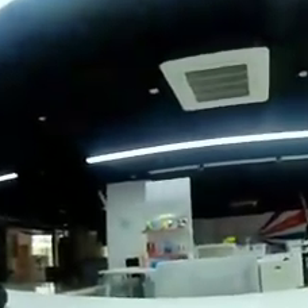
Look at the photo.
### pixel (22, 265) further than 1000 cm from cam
No.

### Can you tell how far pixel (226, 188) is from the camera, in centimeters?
About 511.1 cm.

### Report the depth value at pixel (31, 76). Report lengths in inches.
About 106.7 in.

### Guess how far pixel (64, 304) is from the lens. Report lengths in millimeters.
About 931 mm.

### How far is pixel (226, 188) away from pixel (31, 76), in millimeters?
About 3842 mm.

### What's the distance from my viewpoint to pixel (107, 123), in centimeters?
About 367.2 cm.

